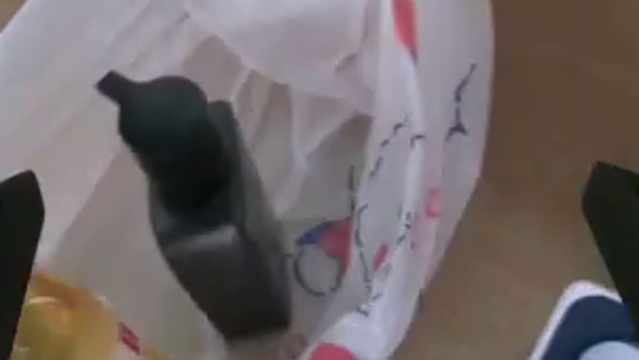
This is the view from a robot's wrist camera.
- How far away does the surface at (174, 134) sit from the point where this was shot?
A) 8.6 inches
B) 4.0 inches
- A)
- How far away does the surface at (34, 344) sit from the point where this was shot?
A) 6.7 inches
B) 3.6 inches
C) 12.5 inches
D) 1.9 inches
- A)
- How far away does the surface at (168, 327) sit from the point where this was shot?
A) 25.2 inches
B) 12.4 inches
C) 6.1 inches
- B)
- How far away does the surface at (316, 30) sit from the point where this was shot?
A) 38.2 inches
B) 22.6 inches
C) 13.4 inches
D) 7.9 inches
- C)
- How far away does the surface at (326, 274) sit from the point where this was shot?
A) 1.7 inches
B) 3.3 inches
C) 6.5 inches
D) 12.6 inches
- D)
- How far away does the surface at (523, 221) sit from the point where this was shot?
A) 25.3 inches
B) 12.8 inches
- B)
